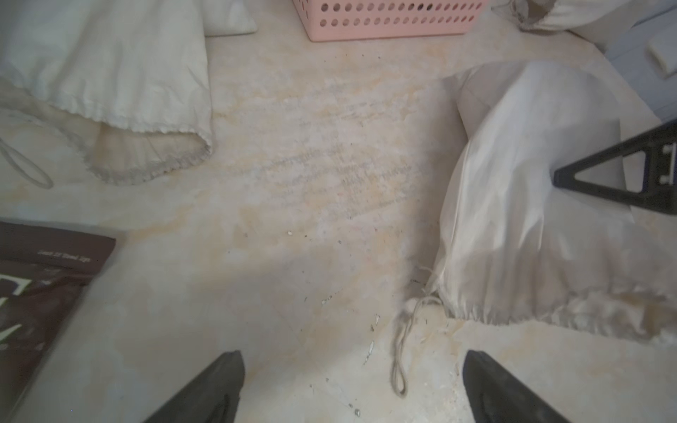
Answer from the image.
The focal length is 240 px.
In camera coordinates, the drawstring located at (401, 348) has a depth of 7.6 inches.
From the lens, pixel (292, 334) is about 7.1 inches away.
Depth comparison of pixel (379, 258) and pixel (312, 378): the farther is pixel (379, 258).
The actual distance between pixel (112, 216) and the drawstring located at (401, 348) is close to 9.6 inches.
